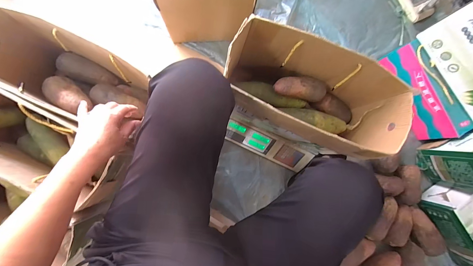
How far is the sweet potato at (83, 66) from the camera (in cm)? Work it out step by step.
Edges: (56, 58), (117, 84)
Actual span ~ 18.6 cm
Span in the image = sqrt((117 - 56)**2 + (84 - 58)**2) = 66 px
Focal length ~ 220 px
Distance from the camera = focal length * actual span / span in the image = 220 * 18.6 / 66 = 62.0 cm
